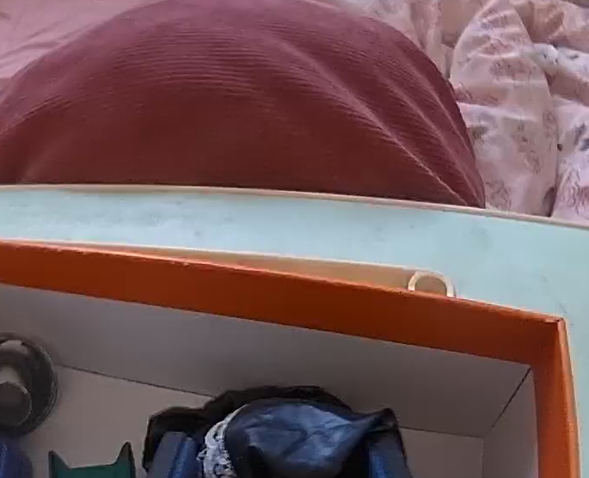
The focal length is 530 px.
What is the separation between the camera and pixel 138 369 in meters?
0.167

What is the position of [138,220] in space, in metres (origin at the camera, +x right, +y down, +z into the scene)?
(-0.071, -0.009, 0.237)

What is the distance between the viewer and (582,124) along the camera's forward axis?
0.412 metres

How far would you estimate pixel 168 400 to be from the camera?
170 millimetres

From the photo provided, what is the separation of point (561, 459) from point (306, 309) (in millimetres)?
70

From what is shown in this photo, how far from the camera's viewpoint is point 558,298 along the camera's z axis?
0.201 meters

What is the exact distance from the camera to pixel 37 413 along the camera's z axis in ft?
0.526

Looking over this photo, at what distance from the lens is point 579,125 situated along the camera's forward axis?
1.358ft

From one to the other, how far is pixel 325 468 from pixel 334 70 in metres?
0.214

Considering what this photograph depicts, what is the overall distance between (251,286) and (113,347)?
0.062 meters

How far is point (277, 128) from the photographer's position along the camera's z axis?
9.69 inches

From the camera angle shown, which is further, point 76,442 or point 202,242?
point 202,242

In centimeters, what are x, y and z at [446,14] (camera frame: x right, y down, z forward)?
(15.8, -23.9, 50.7)

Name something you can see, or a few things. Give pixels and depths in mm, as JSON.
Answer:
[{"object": "pink sheet", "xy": [72, 21], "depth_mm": 915}]

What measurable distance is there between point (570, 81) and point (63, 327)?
0.500 m

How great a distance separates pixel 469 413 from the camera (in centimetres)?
14.7

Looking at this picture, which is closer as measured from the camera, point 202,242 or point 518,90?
point 202,242

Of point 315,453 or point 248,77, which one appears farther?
point 248,77
